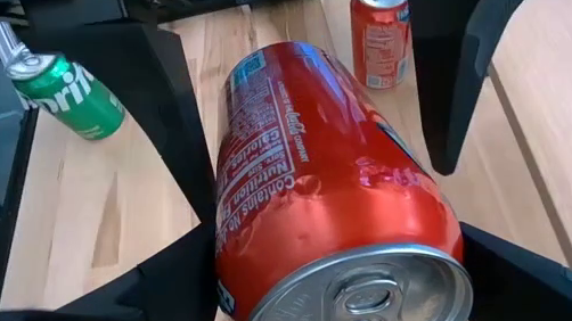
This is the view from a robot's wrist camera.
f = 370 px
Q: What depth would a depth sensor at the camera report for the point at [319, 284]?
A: approx. 2.8 inches
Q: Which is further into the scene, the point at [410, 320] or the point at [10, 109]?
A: the point at [10, 109]
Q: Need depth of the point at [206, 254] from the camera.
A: approx. 3.4 inches
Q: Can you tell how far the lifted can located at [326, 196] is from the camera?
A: approx. 2.9 inches
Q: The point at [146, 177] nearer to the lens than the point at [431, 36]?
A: no
